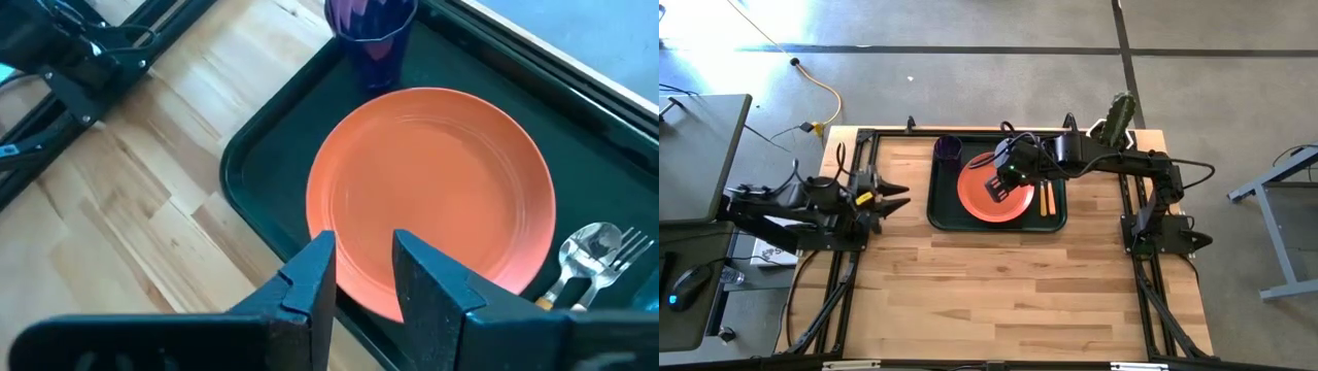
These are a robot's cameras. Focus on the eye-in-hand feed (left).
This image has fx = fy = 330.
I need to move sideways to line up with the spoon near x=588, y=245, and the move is 24.6 centimeters to the right.
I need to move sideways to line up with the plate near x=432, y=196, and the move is 9.8 centimeters to the right.
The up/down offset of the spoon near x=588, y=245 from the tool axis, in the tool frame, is 11.8 centimeters down.
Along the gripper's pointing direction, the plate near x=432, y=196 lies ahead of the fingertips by 25.1 centimeters.
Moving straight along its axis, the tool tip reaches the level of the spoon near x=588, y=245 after 19.8 centimeters.
